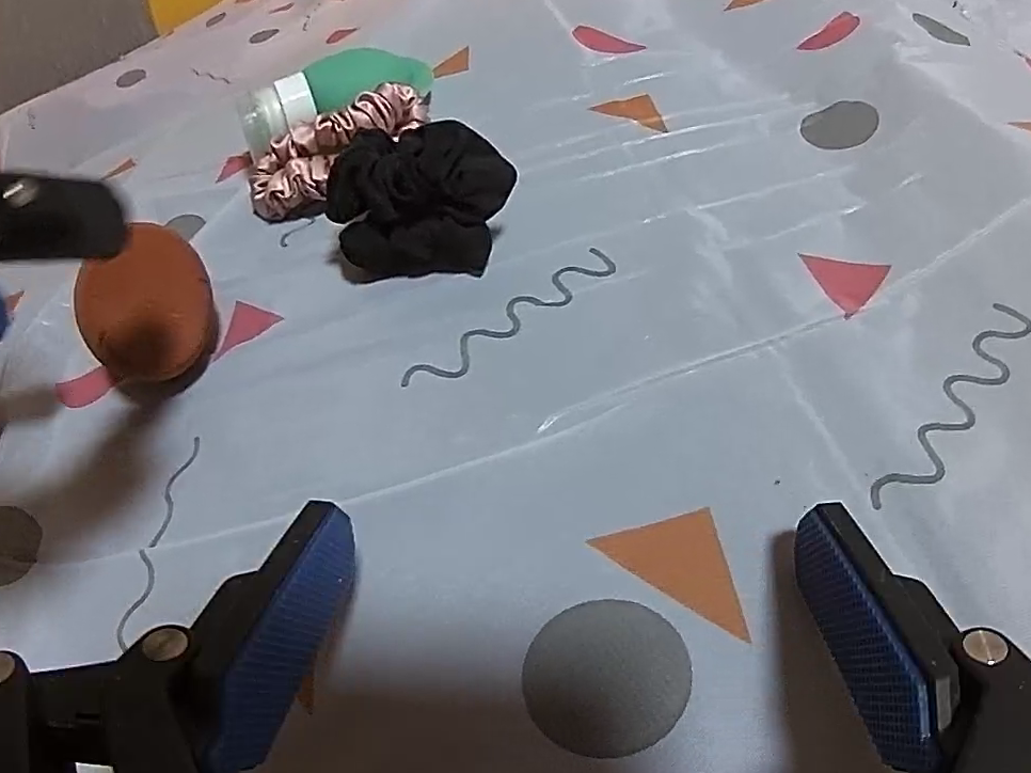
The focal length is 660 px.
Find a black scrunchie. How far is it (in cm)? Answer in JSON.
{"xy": [419, 198], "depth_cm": 18.5}
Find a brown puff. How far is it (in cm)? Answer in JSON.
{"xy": [141, 303], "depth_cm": 16.8}
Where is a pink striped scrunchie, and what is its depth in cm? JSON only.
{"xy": [289, 178], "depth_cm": 23.0}
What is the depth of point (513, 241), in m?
0.205
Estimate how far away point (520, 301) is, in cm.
18.5
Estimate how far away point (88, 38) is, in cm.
70.4
